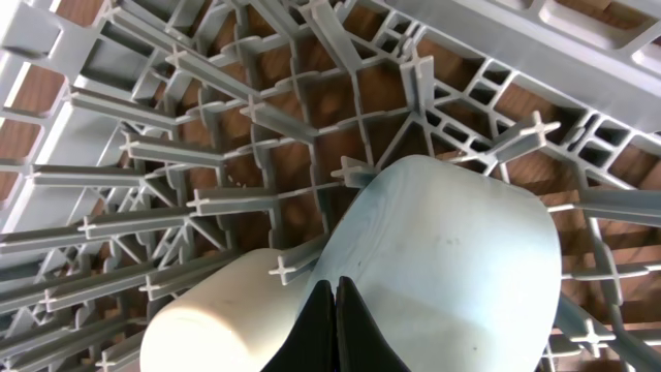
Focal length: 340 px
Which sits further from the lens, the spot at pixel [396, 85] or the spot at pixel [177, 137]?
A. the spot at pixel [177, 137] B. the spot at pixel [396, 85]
A
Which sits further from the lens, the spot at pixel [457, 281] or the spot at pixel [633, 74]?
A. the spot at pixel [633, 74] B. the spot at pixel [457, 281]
A
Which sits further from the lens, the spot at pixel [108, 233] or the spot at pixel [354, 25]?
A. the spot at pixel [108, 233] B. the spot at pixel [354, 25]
B
